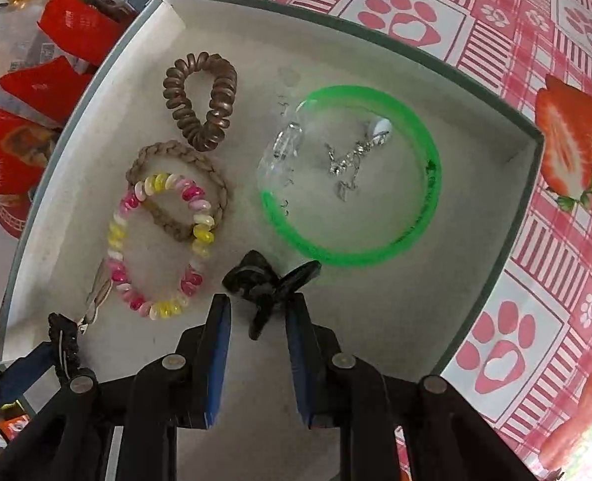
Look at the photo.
(1) the depth at the point at column 85, row 147?
Solution: It's about 14.4 cm away.
(2) Give the depth of the point at column 324, row 443 relative to the camera.
Solution: The camera is 12.6 cm from the point at column 324, row 443.
(3) If I'm looking through this camera, how far away is the point at column 203, row 144?
Solution: About 13.3 cm from the camera.
(4) how far away is the point at column 143, row 200 from the camera in this shot
Solution: It's roughly 14.1 cm from the lens.
(5) Tell me the distance from the viewpoint to the point at column 491, row 56.
Solution: The depth is 12.1 cm.
(6) Give me the range from the camera to the point at column 264, row 82.
Solution: Close to 13.7 cm.
(7) Please estimate how far the point at column 89, row 280 lies from the point at column 491, row 56.
Solution: About 26.9 cm.
